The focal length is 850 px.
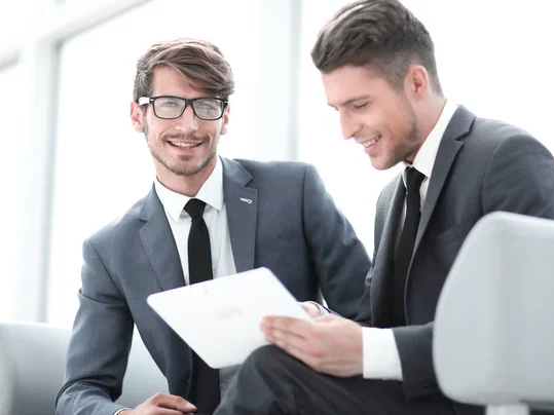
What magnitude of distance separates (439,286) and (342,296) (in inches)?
25.7

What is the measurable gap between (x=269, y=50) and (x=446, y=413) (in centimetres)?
217

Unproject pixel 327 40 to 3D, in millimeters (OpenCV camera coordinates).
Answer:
(119, -393, 2004)

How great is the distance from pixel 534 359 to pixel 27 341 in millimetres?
1764

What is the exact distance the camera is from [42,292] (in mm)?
4947

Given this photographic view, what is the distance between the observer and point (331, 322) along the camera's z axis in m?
1.69

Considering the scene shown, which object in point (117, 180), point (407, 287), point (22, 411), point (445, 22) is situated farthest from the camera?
point (117, 180)

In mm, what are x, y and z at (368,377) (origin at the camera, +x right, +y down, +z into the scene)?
(177, 329, 1647)

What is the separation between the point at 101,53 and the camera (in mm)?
4826

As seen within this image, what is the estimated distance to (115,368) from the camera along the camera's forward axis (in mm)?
2605

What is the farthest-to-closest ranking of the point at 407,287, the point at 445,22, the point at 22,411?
the point at 445,22, the point at 22,411, the point at 407,287

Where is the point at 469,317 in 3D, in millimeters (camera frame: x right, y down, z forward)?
(309, 177, 1367)

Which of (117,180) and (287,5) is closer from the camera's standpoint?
(287,5)

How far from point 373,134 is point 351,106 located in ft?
0.28

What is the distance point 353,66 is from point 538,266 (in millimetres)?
771

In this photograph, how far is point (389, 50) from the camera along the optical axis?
1982mm

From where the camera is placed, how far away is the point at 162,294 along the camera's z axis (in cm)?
174

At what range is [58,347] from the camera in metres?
2.77

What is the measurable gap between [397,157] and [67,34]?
3.49 meters

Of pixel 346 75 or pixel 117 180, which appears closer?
pixel 346 75

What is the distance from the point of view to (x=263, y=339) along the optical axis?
1728 mm

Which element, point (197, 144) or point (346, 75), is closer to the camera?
point (346, 75)

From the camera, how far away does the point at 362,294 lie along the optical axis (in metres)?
2.46
